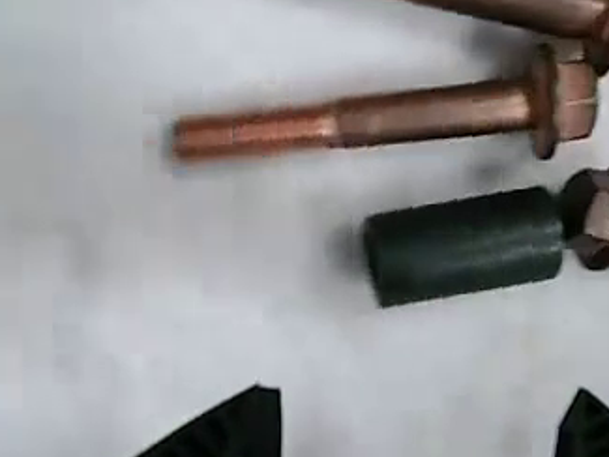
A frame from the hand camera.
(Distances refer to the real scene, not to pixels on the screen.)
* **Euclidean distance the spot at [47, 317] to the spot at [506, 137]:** 4 in
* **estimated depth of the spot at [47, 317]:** 7 in
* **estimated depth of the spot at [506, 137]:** 7 in
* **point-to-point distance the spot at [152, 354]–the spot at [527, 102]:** 3 in
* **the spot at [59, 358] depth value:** 7 in
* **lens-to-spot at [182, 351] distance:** 7 in
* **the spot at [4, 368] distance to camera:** 7 in
